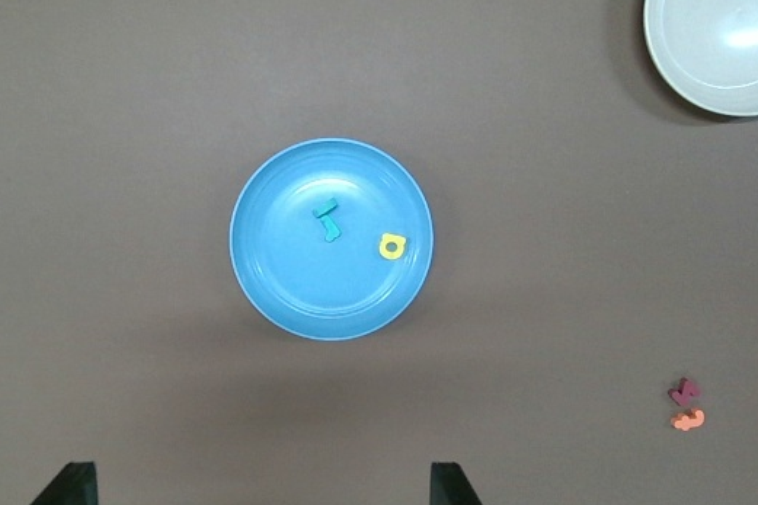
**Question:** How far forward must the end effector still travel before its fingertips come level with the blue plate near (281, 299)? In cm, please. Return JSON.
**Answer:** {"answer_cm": 40.9}

